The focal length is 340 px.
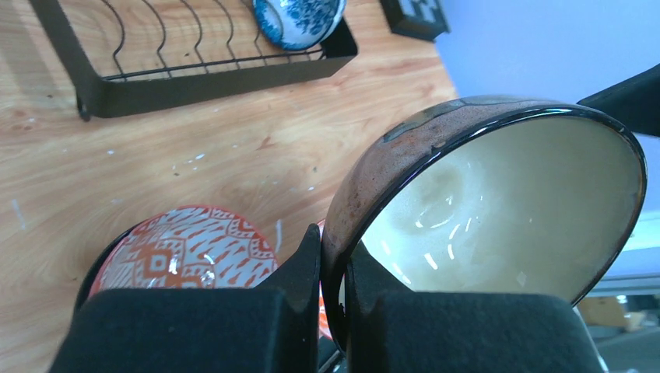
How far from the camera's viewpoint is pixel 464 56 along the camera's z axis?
0.713 meters

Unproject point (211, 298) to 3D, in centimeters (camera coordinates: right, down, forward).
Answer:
(-1.3, 1.1, 3.4)

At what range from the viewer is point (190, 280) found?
235 millimetres

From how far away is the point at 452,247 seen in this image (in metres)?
0.170

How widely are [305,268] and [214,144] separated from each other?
0.260 m

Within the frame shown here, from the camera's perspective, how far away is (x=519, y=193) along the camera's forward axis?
157 mm

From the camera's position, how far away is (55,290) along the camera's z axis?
0.721 feet

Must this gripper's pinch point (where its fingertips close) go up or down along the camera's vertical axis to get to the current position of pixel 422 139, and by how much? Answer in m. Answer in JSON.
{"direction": "up", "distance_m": 0.033}

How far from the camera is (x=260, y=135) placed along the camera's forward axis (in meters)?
0.359

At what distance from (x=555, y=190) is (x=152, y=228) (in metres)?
0.206

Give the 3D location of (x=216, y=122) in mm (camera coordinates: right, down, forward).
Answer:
(-117, -67, 330)

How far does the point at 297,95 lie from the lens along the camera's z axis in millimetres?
411

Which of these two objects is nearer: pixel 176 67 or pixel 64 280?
pixel 64 280

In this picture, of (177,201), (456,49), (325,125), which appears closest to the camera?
(177,201)

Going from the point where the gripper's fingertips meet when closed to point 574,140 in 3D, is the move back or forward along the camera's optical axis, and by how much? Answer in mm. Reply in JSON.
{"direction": "back", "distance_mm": 24}

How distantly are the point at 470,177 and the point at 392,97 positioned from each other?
0.412 metres

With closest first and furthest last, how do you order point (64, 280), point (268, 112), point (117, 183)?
point (64, 280) → point (117, 183) → point (268, 112)

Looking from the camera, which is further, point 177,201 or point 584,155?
point 177,201

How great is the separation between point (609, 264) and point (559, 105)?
0.310 feet

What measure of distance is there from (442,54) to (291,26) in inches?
17.76

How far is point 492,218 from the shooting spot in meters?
0.166

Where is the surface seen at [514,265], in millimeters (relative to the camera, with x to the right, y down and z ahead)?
(88, 37, 164)

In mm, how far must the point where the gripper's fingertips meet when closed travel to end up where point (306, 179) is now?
237

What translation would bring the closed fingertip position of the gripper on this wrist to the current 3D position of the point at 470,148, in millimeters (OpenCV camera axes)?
(61, -37, 1)

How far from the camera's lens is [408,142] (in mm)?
101

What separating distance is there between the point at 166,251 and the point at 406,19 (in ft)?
1.816

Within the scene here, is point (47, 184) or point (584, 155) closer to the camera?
point (584, 155)
